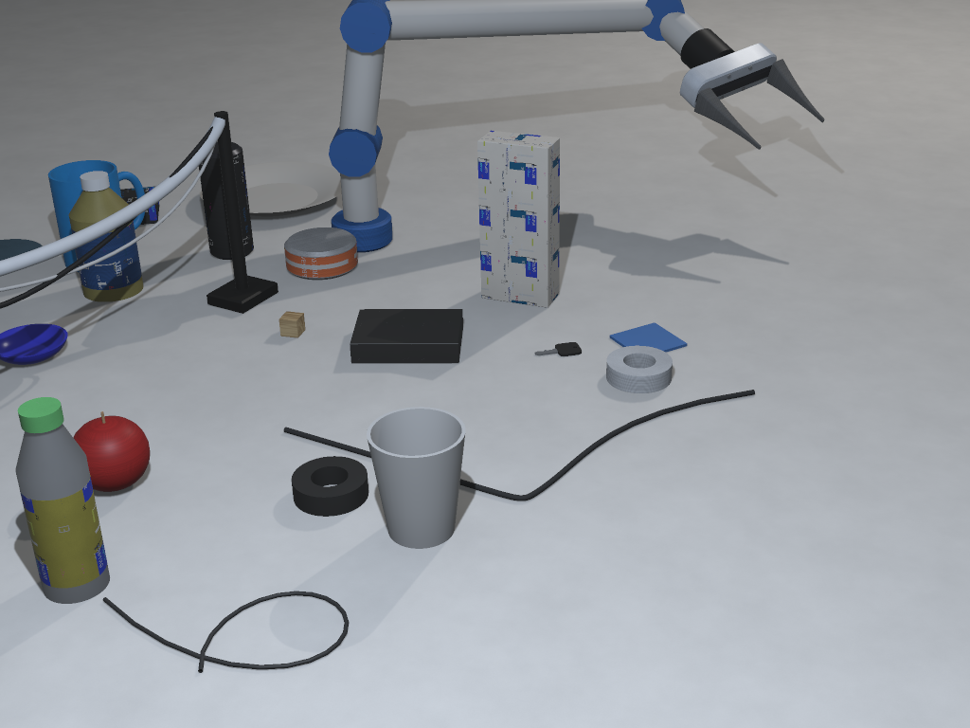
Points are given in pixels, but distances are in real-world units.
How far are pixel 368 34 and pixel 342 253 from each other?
0.817ft

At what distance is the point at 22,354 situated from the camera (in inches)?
53.01

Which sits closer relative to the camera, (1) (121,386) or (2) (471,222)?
(1) (121,386)

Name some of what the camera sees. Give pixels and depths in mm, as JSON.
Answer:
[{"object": "bottle", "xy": [60, 506], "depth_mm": 945}, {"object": "cube", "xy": [292, 324], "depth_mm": 1370}]

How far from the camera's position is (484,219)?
140.7 centimetres

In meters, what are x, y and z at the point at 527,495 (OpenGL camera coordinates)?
(0.036, -0.111, -1.093)

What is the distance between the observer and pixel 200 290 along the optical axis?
58.64 inches

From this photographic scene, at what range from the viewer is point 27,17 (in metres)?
2.75

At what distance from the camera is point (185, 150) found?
76.41 inches

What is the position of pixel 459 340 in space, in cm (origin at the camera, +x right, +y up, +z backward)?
(-2.6, 2.4, -132.9)

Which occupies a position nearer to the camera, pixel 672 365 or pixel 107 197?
pixel 672 365

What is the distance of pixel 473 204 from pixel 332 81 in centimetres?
65.7

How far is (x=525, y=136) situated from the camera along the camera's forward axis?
1378 mm

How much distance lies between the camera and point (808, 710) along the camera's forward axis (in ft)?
2.84

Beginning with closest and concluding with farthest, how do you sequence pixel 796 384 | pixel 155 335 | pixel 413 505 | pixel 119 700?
pixel 119 700
pixel 413 505
pixel 796 384
pixel 155 335

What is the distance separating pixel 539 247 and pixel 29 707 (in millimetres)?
727

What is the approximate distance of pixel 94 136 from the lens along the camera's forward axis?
2.01m

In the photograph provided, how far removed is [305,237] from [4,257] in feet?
1.24
